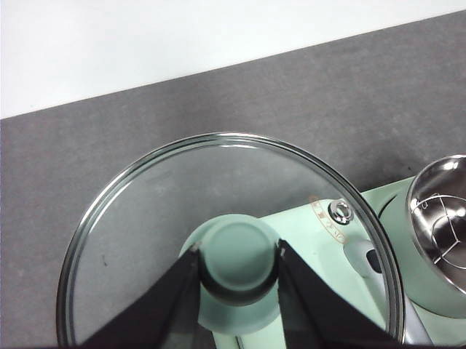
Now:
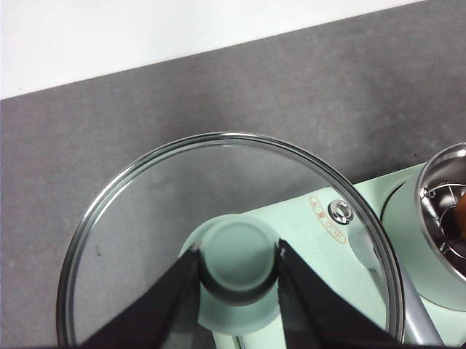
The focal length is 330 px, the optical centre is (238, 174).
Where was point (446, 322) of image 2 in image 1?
[439, 328]
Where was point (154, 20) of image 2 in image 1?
[160, 42]
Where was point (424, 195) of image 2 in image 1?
[417, 206]
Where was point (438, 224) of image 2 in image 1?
[430, 233]
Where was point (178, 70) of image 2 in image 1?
[181, 88]
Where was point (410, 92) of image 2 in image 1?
[403, 108]
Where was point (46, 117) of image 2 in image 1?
[56, 133]
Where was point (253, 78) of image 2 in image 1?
[253, 95]
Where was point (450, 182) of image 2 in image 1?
[441, 193]
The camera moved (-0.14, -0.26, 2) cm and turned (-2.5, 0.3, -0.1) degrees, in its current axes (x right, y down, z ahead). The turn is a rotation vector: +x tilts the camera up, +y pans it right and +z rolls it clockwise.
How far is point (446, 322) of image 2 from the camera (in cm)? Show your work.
In image 1: (439, 328)
Lens distortion: small
Corrected for the turn = (439, 328) rotated by (2.5, -0.3, 0.1) degrees = (433, 311)
Shift in x = 433 - 446 = -13 px
Pixels from centre = 433 - 238 = 195 px
Depth = (focal length * move right - pixels from centre * move ahead) / shift = (330 * (-0.14) - 195 * 2) / (-13) = (-46.2 - 390) / (-13) = -436.2 / (-13) = 33.6 cm
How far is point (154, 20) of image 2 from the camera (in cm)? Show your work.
In image 1: (160, 42)
Lens distortion: small
Corrected for the turn = (160, 42) rotated by (2.5, -0.3, 0.1) degrees = (157, 25)
Shift in y = 25 - 20 = 5 px, too small to triangulate
Estimated depth ~ 47.7 cm
